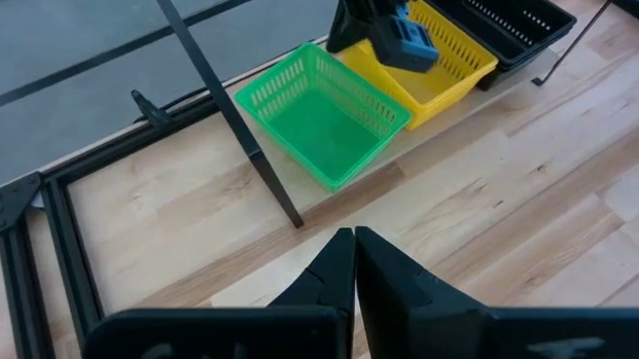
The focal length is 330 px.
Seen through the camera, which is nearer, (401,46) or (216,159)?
(401,46)

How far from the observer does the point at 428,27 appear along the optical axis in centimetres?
41.0

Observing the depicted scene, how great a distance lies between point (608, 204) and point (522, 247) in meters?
0.12

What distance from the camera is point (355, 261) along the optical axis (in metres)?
0.08

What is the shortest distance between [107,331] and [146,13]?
2.25 meters

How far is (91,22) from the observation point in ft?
6.07

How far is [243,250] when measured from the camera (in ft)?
1.26

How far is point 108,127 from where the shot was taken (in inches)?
59.89

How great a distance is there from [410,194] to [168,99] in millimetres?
1481

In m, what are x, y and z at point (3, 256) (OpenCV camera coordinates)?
(-0.356, 0.087, 0.371)

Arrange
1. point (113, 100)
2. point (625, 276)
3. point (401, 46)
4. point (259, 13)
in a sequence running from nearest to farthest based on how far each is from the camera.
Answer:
point (401, 46)
point (625, 276)
point (113, 100)
point (259, 13)

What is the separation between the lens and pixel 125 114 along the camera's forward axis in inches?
61.01

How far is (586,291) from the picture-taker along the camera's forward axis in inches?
13.66

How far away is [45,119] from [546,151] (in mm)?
1969

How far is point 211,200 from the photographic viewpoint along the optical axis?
16.23 inches

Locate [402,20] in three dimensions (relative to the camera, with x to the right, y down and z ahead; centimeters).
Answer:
(6.7, -12.8, 26.7)

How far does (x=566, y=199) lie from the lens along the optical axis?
0.39 m

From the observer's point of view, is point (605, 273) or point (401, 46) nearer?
point (401, 46)

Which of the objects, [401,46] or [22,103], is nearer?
[401,46]

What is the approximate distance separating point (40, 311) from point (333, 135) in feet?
1.23

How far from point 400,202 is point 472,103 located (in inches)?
5.92

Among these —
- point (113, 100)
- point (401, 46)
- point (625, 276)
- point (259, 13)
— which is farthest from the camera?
point (259, 13)

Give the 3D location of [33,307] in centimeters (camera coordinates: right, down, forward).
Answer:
(-30.4, 13.6, 34.9)
